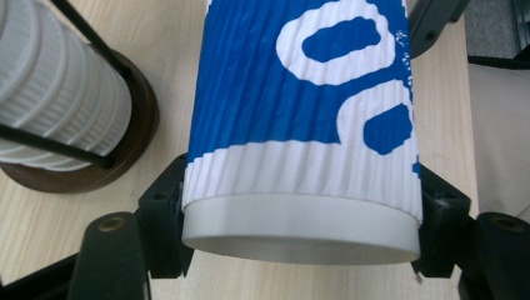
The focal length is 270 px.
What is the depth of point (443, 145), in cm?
19.0
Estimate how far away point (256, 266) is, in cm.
17.0
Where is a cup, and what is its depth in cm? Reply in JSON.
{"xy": [300, 125], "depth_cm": 5.4}
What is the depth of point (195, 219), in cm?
6.2
